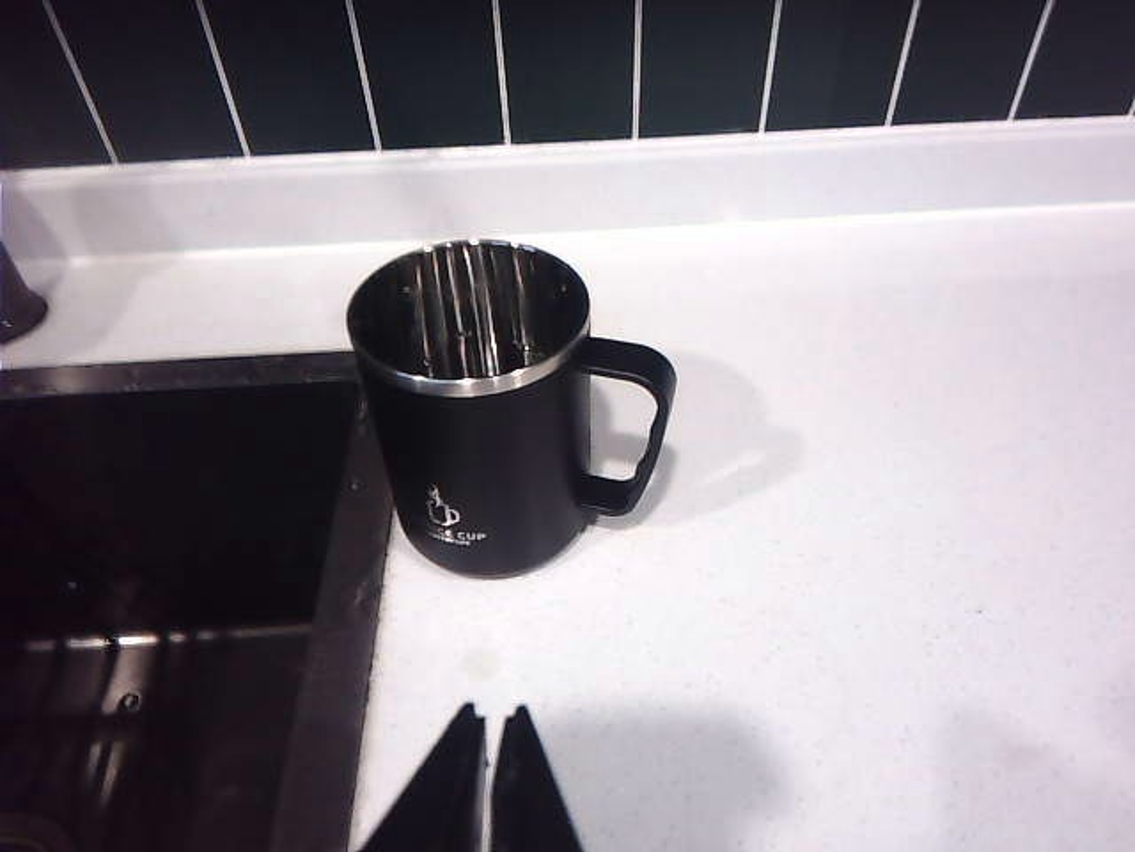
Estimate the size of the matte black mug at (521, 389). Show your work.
True size ≈ 12.5 cm
Edges: (481, 241), (564, 546)
Size in pixels = √((564 − 481)² + (546 − 241)²) = 316 px
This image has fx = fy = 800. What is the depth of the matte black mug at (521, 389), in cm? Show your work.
Depth = focal length × true size ÷ size in pixels = 800 × 12.5 ÷ 316 = 31.6 cm
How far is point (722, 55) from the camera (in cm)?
46.1
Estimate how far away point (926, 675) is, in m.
0.295
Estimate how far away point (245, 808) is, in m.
0.457
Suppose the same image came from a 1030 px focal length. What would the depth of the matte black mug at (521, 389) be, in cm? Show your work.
Depth = focal length × true size ÷ size in pixels = 1030 × 12.5 ÷ 316 = 40.7 cm
